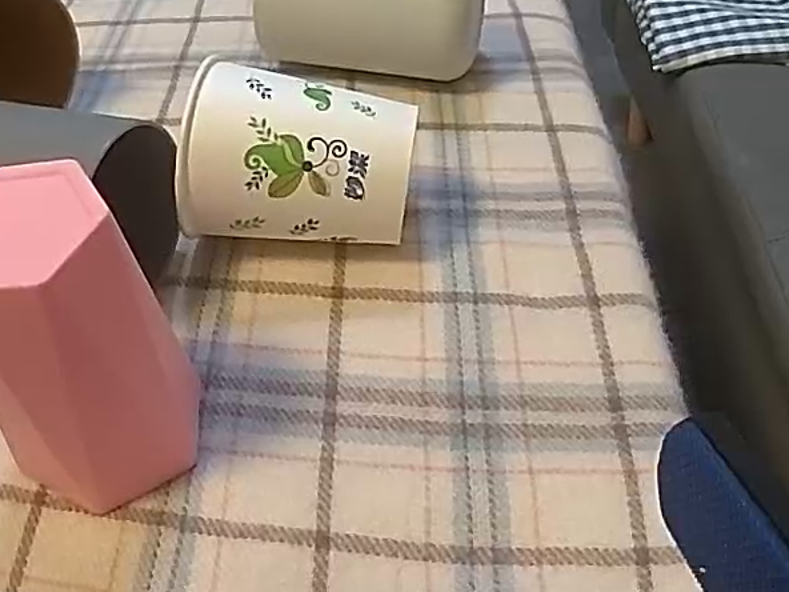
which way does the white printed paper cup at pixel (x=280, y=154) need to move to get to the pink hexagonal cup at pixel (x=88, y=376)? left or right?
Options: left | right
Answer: left
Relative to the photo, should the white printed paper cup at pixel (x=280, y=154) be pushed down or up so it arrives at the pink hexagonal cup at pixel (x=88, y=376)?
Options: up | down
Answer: down
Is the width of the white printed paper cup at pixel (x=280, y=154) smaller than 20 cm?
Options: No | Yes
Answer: Yes
